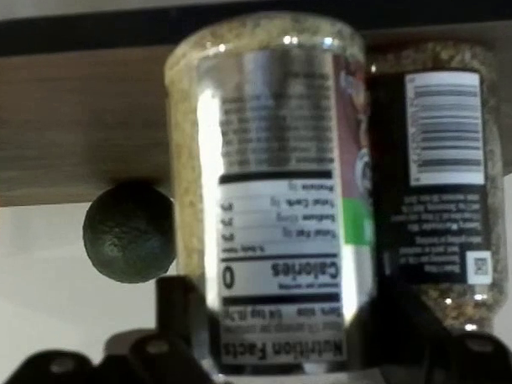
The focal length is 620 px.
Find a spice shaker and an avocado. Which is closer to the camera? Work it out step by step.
Spice shaker: at (267, 71), depth ~ 14.6 cm
Avocado: at (129, 245), depth ~ 38.3 cm
Comparison: 14.6 < 38.3
Closer: spice shaker
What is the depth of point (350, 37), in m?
0.15
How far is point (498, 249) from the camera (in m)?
0.18
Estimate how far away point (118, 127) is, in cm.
26.7
